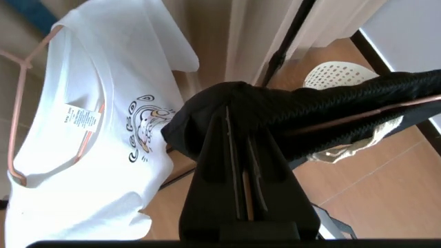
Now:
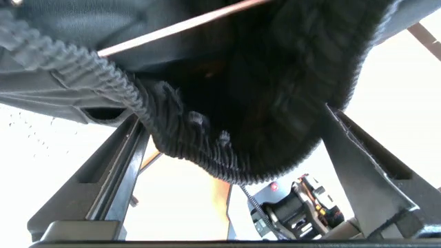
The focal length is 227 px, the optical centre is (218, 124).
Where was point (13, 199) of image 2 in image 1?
[109, 186]
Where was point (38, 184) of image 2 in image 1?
[123, 178]
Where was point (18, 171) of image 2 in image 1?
[120, 164]
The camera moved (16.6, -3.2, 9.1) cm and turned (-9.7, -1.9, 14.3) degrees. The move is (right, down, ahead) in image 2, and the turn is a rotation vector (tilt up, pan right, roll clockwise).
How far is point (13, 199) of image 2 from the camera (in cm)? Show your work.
Same point in image 1: (109, 186)
Lens distortion: small
Corrected for the turn = (109, 186) rotated by (9.7, 1.9, -14.3) degrees = (135, 168)
Disparity in x = 135 − 13 = 122 px
Pixels from centre = 135 − 218 = -83 px
Depth = (focal length × move right − pixels from centre × move ahead) / disparity = (227 × 16.6 − (-83) × 9.1) / 122 = (3768.2 − (-755.3)) / 122 = 4523.5 / 122 = 37.1 cm
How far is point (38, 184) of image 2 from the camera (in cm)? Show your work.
Same point in image 1: (123, 178)
Lens distortion: small
Corrected for the turn = (123, 178) rotated by (9.7, 1.9, -14.3) degrees = (145, 158)
Disparity in x = 145 − 38 = 107 px
Pixels from centre = 145 − 218 = -73 px
Depth = (focal length × move right − pixels from centre × move ahead) / disparity = (227 × 16.6 − (-73) × 9.1) / 107 = (3768.2 − (-664.3)) / 107 = 4432.5 / 107 = 41.4 cm
